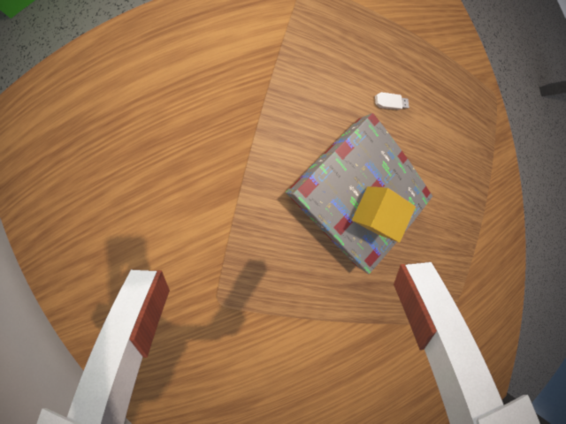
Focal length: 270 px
[request] Report the depth value at the surface at <455, 245>. (Unit: inches)
[reply] Approx. 13.4 in.
[request] So how far away from us is the surface at <4, 340> in this picture (inches)?
[reply] Approx. 7.6 in.
[request] What is the depth value of the box at <348, 185> (inches)?
[reply] Approx. 10.0 in.
[request] The surface at <173, 420> — depth (inches)?
[reply] Approx. 11.1 in.
[request] Need depth of the surface at <377, 243> from the camera. (Unit: inches)
[reply] Approx. 10.6 in.
[request] Kindly provide the distance between the surface at <4, 340> and the plug at <391, 101>. (Unit: inches)
[reply] Approx. 23.4 in.
[request] The surface at <429, 117> closer than 7 in to the lens?
[reply] No.
